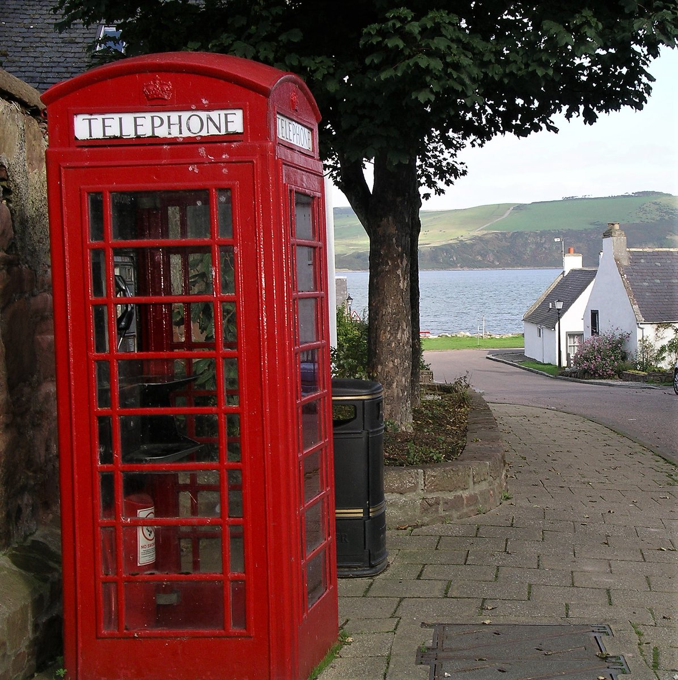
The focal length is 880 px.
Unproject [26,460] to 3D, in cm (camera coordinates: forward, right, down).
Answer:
(462, -164, 64)

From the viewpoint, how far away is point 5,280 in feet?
14.4

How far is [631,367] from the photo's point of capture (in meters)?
39.4

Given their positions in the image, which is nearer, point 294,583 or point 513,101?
point 294,583

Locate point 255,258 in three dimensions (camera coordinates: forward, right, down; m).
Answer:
(3.66, -0.35, -0.34)

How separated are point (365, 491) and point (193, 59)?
10.5 ft

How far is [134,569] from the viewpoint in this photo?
3.85 meters

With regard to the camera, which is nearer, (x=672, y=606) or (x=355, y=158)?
(x=672, y=606)

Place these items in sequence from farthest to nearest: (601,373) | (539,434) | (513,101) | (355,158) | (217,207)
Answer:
(601,373) > (539,434) > (513,101) > (355,158) > (217,207)

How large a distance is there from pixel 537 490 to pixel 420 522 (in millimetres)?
1960

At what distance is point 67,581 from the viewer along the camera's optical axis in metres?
3.83

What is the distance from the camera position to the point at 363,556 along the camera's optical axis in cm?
591

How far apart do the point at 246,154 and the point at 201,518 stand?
1558 mm

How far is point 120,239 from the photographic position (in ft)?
12.1

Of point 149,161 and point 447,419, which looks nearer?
point 149,161

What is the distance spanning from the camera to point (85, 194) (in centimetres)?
366

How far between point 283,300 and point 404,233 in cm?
606

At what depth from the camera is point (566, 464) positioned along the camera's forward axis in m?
10.3

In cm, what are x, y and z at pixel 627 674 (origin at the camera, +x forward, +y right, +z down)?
(418, 137, 159)

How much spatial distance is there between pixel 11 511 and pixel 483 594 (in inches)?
111

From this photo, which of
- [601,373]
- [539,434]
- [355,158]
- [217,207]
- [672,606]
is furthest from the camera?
[601,373]

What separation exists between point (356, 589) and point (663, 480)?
4.99 m

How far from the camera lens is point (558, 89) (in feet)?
28.1
